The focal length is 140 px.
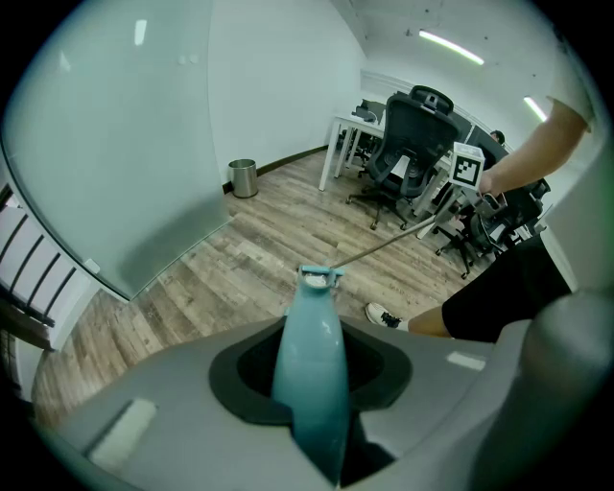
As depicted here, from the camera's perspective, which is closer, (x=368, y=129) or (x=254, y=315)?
(x=254, y=315)

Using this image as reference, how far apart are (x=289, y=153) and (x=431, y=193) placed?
74.63 inches

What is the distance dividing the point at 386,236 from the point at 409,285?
18.50 inches

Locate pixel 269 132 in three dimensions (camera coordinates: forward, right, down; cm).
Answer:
(127.5, -40.3, -119.4)

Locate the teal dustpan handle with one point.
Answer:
(310, 356)

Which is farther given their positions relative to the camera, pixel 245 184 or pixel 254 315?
pixel 245 184

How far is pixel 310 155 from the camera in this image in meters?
2.262

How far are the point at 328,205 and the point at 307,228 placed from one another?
0.402 meters

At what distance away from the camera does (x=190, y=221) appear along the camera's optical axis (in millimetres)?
724

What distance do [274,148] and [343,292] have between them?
1.680 m

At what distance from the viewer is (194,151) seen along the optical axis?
1.774ft

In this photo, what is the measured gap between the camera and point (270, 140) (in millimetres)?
1352

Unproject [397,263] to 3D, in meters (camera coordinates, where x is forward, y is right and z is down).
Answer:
(1.002, 0.695, 0.138)

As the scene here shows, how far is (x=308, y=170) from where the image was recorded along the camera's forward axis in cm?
181.5

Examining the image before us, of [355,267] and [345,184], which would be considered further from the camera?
[345,184]

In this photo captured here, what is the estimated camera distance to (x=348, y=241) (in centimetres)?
106.8

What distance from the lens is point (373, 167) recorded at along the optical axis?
1000 millimetres

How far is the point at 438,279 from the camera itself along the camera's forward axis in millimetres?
958
